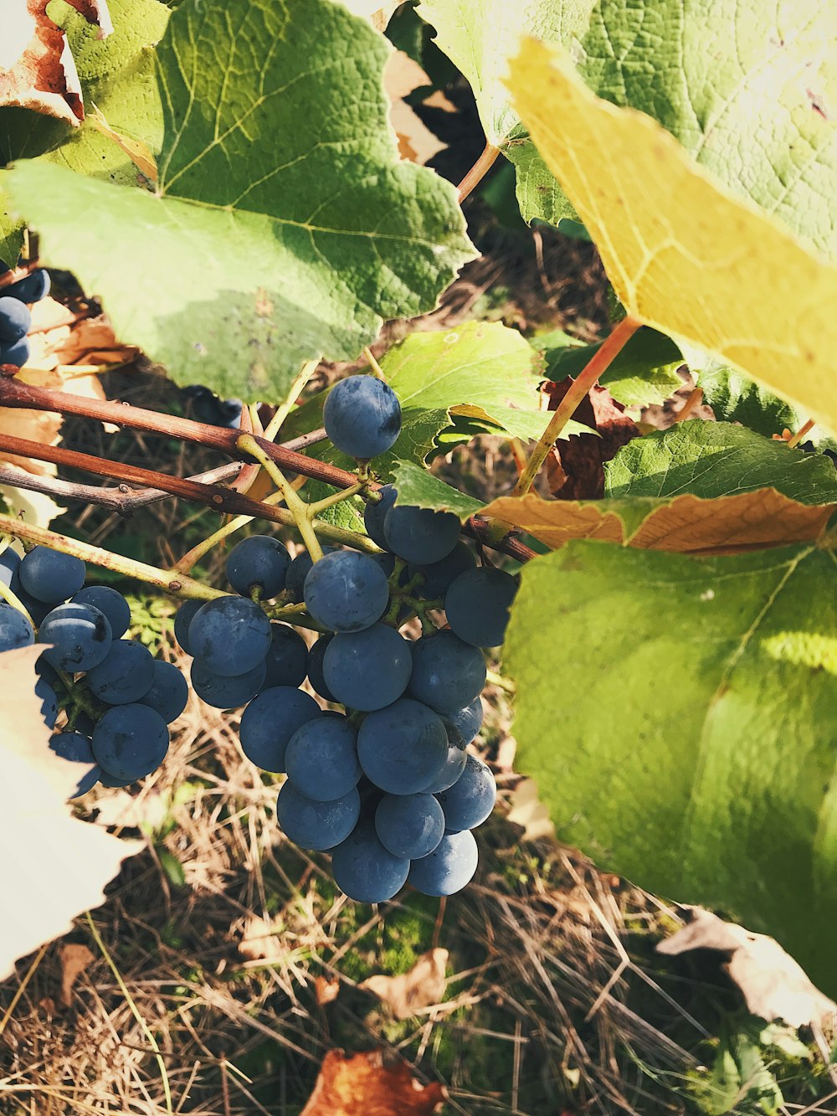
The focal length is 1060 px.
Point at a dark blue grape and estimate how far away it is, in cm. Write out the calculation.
Position in the image: (402, 747)
Edges: (387, 790), (418, 702)
Apparent size = sqrt((418 - 387)^2 + (790 - 702)^2) = 93 px
Actual size ≈ 1.8 cm
Depth = focal length * actual size / apparent size = 1060 * 1.8 / 93 = 20.5 cm
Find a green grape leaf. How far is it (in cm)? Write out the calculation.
Position in the image: (626, 368)
Edges: (545, 358), (676, 372)
Apparent size = sqrt((676 - 545)^2 + (372 - 358)^2) = 132 px
Actual size ≈ 3.9 cm
Depth = focal length * actual size / apparent size = 1060 * 3.9 / 132 = 31.3 cm
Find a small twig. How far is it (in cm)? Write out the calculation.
Position in the image: (575, 398)
Edges: (515, 493), (631, 317)
Apparent size = sqrt((631 - 515)^2 + (493 - 317)^2) = 211 px
Actual size ≈ 4.0 cm
Depth = focal length * actual size / apparent size = 1060 * 4.0 / 211 = 20.1 cm
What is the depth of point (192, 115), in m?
0.204
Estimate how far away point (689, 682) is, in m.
0.182
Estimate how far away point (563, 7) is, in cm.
24.6
